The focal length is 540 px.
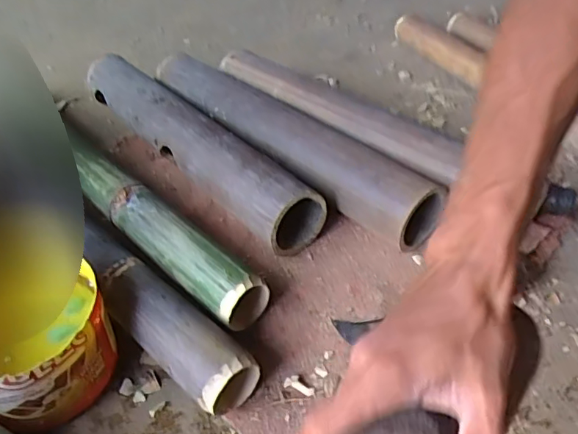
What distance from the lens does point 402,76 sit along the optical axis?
2.996 feet

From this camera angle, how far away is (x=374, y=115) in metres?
0.711

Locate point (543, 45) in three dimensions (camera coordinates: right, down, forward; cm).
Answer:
(14.1, -9.5, 31.2)

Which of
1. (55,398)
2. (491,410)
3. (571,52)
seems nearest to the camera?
(491,410)

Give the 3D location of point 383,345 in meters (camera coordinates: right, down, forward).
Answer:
(0.048, 0.066, 0.283)

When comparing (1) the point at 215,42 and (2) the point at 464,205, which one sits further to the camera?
(1) the point at 215,42

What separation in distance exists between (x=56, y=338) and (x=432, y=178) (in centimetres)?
42.6

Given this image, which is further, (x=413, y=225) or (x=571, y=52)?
(x=413, y=225)

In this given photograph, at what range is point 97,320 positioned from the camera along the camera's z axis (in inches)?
19.19

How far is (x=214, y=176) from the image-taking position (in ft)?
2.118

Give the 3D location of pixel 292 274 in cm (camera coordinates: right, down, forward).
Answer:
(0.4, 6.4, 61.0)

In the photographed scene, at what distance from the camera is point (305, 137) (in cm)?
67.4

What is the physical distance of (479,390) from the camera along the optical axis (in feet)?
0.865

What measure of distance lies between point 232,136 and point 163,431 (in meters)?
0.355

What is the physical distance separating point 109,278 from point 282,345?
19.1 centimetres

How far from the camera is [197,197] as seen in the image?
0.696m

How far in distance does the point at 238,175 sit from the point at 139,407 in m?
0.269

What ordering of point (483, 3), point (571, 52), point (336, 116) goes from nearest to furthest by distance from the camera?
point (571, 52)
point (336, 116)
point (483, 3)

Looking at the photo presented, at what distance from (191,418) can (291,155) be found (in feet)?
1.059

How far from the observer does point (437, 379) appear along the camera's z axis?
27.0cm

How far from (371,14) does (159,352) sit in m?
0.831

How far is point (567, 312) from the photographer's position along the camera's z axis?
57.3 centimetres
